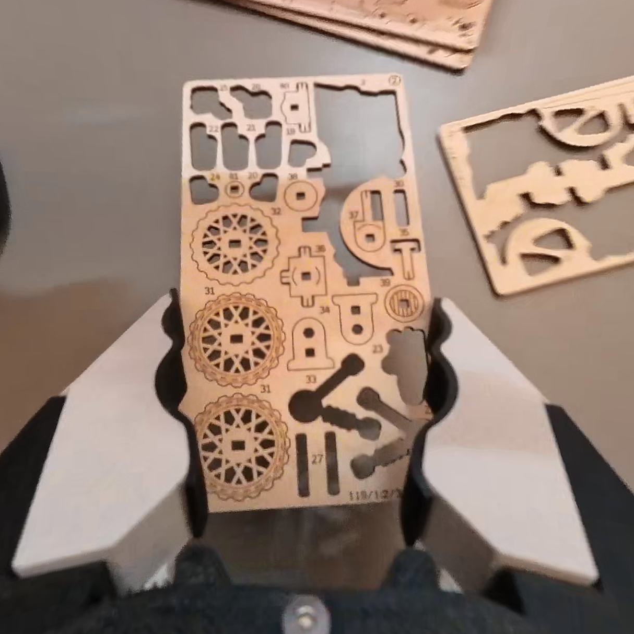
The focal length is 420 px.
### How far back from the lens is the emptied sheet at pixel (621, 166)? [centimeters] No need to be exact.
Maybe 21 cm.

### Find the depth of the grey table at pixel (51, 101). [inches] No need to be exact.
It's roughly 9 in from the lens.

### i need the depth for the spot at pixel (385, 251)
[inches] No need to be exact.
The spot at pixel (385, 251) sits about 6 in away.

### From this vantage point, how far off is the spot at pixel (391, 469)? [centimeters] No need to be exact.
Maybe 14 cm.

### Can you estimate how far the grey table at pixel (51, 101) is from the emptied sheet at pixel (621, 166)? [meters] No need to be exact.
Close to 0.29 m.

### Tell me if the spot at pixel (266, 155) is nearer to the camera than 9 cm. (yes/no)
no

